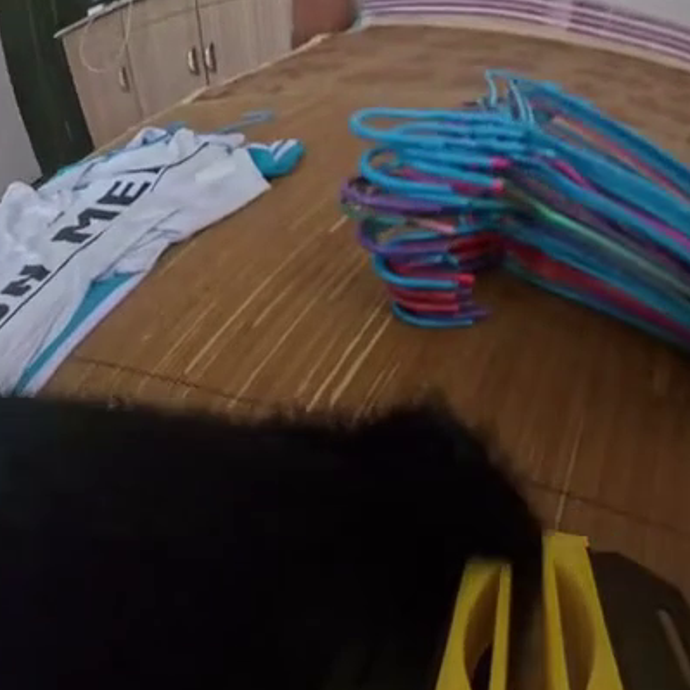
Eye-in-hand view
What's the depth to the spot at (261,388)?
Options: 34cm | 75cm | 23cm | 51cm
34cm

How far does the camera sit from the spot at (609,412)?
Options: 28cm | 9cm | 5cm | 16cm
28cm

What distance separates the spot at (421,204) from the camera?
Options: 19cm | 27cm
27cm

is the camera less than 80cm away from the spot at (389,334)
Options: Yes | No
Yes

